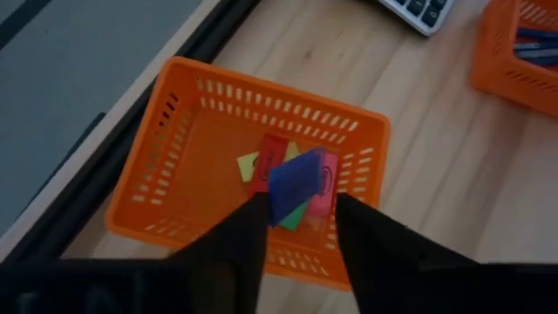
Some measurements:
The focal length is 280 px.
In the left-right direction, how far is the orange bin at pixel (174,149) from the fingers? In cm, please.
The left/right gap between the gripper fingers and the orange bin at pixel (174,149) measures 8.8 cm to the left.

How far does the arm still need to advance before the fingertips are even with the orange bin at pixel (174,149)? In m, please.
In the pointing direction, the distance still to close between the jaws and the orange bin at pixel (174,149) is 0.100 m.

